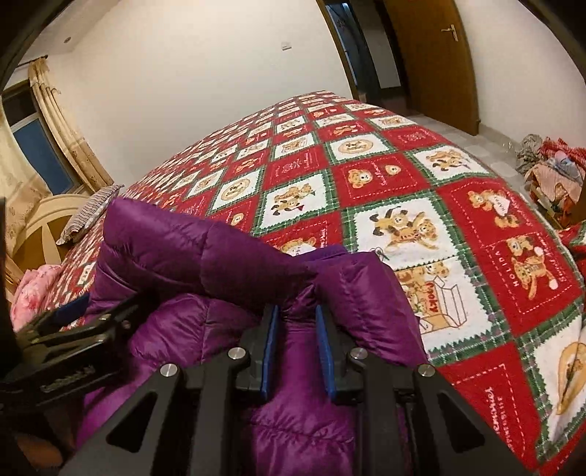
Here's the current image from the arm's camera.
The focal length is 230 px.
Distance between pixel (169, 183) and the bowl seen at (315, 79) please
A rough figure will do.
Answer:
not in view
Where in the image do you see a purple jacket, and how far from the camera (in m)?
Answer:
(205, 256), 0.11 m
